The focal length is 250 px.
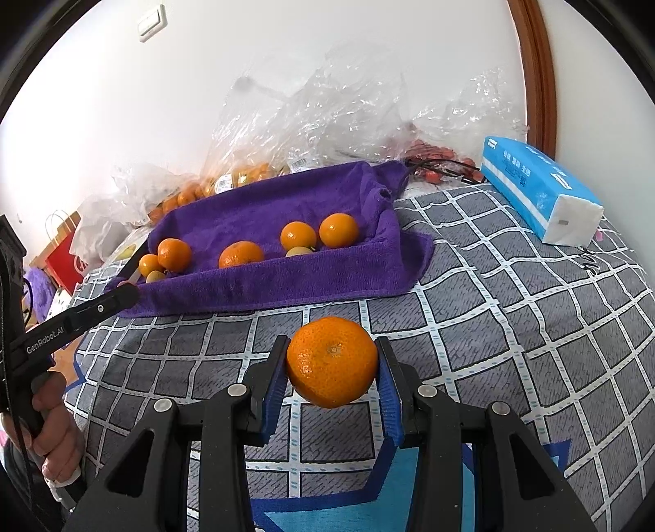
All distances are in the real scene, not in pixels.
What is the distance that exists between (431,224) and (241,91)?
37.2 cm

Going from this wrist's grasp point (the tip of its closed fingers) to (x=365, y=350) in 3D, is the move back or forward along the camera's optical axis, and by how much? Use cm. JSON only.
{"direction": "back", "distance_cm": 2.9}

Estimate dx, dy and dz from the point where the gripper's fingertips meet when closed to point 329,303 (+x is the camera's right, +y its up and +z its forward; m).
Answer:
(-0.003, 0.019, 0.056)

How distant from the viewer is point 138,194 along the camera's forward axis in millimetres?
348

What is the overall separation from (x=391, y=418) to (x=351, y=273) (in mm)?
114

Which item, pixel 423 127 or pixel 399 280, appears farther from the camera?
pixel 423 127

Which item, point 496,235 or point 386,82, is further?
point 386,82

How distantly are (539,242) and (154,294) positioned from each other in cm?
36.6

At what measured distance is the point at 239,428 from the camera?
6.3 centimetres

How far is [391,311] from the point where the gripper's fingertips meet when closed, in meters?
0.06

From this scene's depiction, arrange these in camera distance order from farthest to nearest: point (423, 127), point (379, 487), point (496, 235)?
point (423, 127) → point (496, 235) → point (379, 487)

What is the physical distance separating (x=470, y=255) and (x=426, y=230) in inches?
1.85

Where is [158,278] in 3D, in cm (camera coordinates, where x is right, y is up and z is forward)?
(-18.7, 0.1, 22.5)

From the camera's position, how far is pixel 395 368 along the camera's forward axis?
0.295 ft

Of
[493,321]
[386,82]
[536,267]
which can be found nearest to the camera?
[493,321]

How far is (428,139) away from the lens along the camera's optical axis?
1.135 ft

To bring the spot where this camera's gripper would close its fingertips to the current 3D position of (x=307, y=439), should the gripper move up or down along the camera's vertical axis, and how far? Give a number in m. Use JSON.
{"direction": "down", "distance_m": 0.047}

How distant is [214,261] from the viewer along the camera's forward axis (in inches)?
10.23

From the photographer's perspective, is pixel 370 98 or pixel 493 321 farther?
pixel 370 98

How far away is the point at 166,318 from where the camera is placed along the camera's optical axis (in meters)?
0.21

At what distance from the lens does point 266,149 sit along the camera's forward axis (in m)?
0.40

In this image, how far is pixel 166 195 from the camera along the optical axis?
1.351 ft

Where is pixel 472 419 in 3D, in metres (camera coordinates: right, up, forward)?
(0.046, -0.046, 0.064)

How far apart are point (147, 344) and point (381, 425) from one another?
0.21 m

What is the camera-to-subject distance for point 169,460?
0.04 meters

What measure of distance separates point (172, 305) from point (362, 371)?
0.19m

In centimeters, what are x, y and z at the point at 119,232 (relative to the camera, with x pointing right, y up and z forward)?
(-59.5, 13.1, 51.0)
